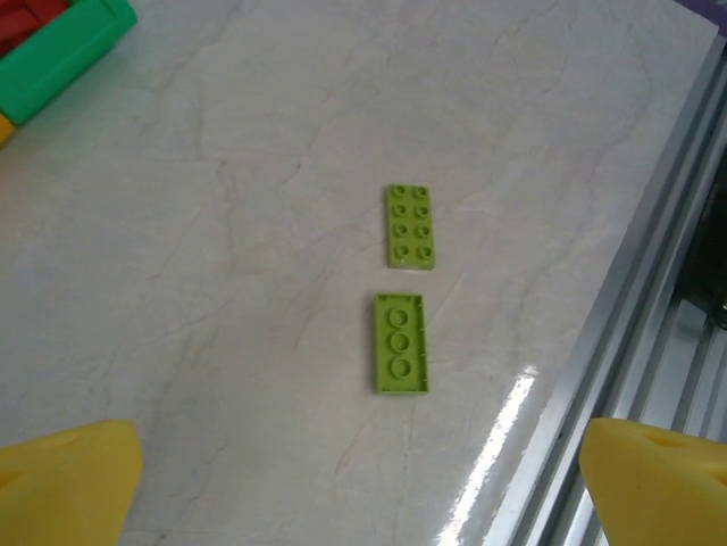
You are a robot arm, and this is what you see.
What depth would a depth sensor at the camera report for the spot at pixel (235, 115)? Give it in m. Answer in JSON.
Answer:
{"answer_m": 0.340}
Tell me the distance from the camera to the spot at pixel (519, 490). Give it in m. Answer in JSON.
Answer:
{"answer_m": 0.271}
The spot at pixel (617, 341) and the spot at pixel (454, 325): distance? Give it in m. Answer in JSON.
Answer:
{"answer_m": 0.125}
What's the depth to the spot at pixel (685, 344)? Give it in m. Answer in JSON.
Answer:
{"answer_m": 0.327}
The spot at pixel (617, 341): more than 0.7 metres from the lens or not? Answer in JSON.
Answer:
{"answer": false}
Estimate the camera's range to the spot at pixel (454, 325). Give it in m. Answer in JSON.
Answer:
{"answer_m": 0.303}
Looking at this photo, what's the depth of the spot at pixel (682, 184)? Give it in m. Answer in JSON.
Answer:
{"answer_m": 0.390}
Estimate the real-world distance between the spot at pixel (519, 490) and the spot at pixel (685, 344). Give it in m. Answer in JSON.
Answer:
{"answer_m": 0.175}
